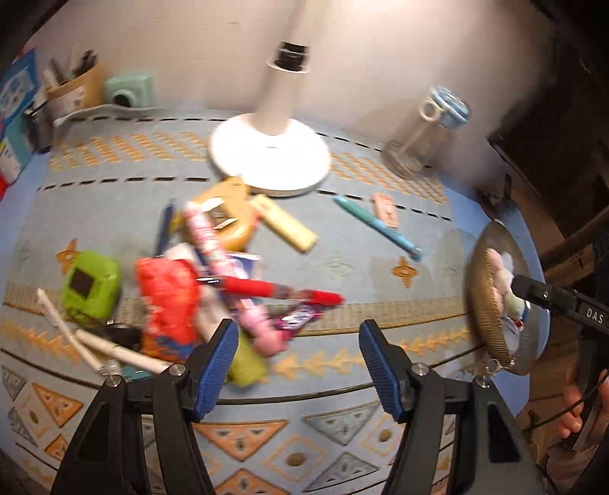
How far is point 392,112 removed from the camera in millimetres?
314

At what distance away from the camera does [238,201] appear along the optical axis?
0.682ft

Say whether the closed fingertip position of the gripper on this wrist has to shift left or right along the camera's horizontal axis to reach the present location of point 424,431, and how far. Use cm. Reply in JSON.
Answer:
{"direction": "right", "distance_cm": 3.5}

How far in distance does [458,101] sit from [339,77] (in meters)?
0.18

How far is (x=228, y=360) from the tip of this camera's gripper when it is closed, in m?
0.05

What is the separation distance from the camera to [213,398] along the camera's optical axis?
0.07 m

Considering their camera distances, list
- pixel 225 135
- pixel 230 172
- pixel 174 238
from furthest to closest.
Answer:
1. pixel 225 135
2. pixel 230 172
3. pixel 174 238

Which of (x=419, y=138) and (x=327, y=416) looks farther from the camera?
(x=419, y=138)

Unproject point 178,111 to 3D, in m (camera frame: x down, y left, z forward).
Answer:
(-0.236, 0.188, 0.276)

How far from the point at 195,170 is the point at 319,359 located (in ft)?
0.82

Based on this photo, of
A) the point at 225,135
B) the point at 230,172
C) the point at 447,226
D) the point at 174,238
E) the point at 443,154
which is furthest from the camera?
the point at 443,154

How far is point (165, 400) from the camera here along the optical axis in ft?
0.18

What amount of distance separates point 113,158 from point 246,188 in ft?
0.68

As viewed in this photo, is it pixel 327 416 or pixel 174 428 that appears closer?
pixel 174 428

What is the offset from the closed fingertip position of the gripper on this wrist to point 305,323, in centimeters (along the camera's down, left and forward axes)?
(2.1, -0.6, 7.8)

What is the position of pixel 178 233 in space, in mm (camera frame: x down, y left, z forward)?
(-29, 120, 211)

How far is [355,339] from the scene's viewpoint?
224 millimetres

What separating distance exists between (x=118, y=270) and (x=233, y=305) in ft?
0.36

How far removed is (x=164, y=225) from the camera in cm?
19.2

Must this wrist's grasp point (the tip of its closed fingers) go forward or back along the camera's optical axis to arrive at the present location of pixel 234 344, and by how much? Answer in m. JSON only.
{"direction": "back", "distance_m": 0.026}

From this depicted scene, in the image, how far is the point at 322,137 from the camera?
335mm

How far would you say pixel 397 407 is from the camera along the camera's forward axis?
0.200ft

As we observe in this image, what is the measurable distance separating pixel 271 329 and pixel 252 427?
0.10m

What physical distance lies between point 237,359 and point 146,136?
1.036ft

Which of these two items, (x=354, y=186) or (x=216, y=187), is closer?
(x=216, y=187)

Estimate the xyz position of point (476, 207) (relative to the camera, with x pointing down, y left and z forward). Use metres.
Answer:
(-0.132, -0.433, 0.436)

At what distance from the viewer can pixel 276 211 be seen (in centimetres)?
24.1
